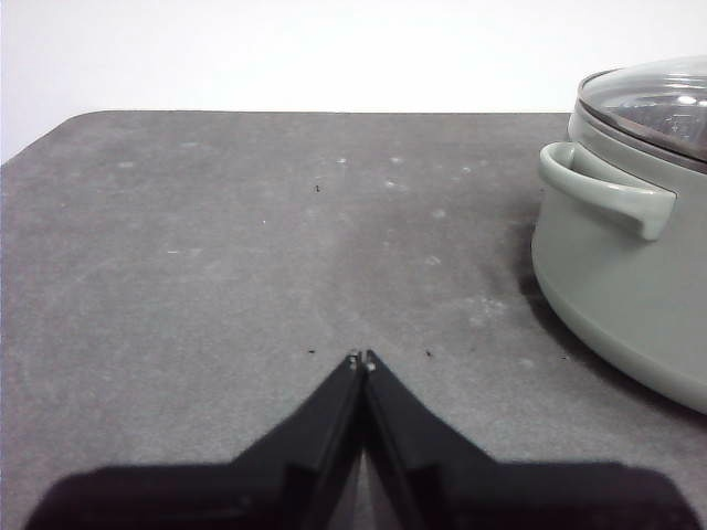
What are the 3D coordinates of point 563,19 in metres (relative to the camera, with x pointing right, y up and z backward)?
(0.287, 0.351, -0.716)

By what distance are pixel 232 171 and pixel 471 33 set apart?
0.412 m

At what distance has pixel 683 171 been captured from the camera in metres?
0.223

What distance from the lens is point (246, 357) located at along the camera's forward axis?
1.012 ft

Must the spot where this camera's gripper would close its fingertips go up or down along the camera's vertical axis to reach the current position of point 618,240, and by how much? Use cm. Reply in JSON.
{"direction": "up", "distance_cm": 4.0}

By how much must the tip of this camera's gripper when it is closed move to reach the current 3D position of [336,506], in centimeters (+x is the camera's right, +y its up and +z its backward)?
(-0.4, -1.7, 4.1)

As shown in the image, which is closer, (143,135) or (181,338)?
(181,338)

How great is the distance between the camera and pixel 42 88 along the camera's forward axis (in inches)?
28.63

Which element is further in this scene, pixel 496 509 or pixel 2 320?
pixel 2 320

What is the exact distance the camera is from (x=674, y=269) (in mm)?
236

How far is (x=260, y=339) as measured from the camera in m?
0.323

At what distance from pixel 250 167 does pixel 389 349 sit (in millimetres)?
334

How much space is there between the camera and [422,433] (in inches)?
3.43

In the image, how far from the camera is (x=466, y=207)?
0.495 metres

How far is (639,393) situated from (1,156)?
831 millimetres

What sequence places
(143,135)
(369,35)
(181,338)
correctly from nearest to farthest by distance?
(181,338)
(143,135)
(369,35)

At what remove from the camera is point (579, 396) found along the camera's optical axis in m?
0.289

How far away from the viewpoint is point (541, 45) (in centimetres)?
73.5

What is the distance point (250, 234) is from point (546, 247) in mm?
245

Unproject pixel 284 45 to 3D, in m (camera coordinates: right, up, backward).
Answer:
(-0.110, 0.316, -0.722)

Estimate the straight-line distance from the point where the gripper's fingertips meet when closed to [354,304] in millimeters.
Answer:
224

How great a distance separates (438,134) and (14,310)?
525mm

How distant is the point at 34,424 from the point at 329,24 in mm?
628

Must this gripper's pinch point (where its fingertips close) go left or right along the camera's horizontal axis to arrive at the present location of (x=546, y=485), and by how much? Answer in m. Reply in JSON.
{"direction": "right", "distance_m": 0.020}

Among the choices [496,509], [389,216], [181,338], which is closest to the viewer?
[496,509]

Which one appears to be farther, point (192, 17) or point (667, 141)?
point (192, 17)

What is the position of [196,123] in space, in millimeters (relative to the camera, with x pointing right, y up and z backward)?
(-232, 201, -707)
